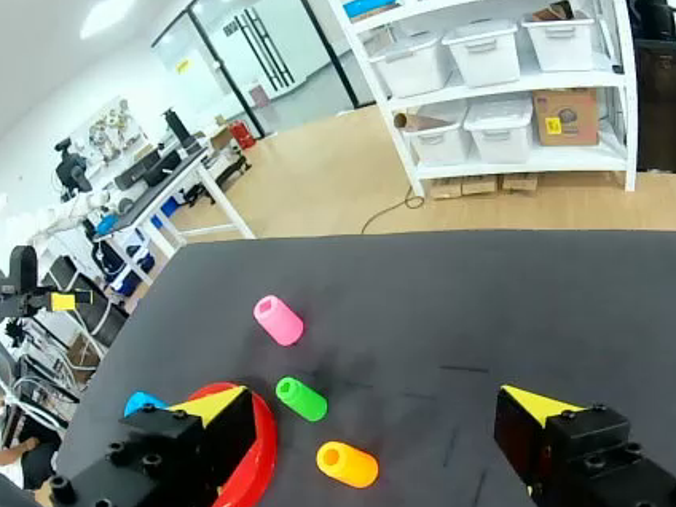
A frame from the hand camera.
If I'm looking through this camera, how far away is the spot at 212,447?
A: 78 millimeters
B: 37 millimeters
A
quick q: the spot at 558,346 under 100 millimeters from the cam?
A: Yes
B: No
B
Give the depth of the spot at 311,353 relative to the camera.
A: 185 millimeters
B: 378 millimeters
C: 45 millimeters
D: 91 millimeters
B
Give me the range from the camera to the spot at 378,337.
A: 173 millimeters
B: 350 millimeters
B
